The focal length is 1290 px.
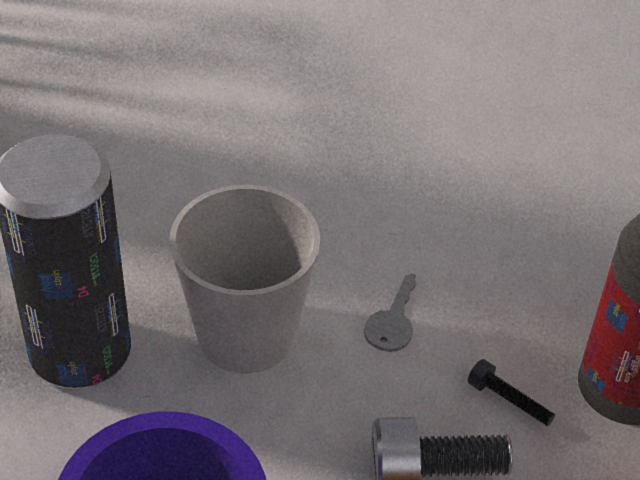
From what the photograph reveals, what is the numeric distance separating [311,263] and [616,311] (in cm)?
14.6

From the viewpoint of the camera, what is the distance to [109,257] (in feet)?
1.973

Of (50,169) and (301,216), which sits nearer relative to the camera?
(50,169)

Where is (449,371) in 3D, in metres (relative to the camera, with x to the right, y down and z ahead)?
(0.068, 0.069, 0.673)

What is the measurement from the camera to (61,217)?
56.2 centimetres

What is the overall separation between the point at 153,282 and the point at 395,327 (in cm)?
13.5

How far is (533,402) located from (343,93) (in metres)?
0.262

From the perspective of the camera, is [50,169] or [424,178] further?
[424,178]

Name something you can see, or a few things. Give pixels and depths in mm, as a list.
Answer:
- bolt (433, 454): 609 mm
- key (392, 321): 691 mm

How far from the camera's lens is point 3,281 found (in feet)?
2.311

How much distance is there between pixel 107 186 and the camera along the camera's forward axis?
0.575 meters

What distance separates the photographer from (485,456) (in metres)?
0.607

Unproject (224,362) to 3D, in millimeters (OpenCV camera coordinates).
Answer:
(-49, 63, 662)

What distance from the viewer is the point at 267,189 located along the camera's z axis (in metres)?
0.652

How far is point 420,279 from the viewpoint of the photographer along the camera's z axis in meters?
0.716

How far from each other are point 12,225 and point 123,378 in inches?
4.96

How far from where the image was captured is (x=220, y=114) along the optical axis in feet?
2.632

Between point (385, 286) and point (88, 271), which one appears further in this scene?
point (385, 286)
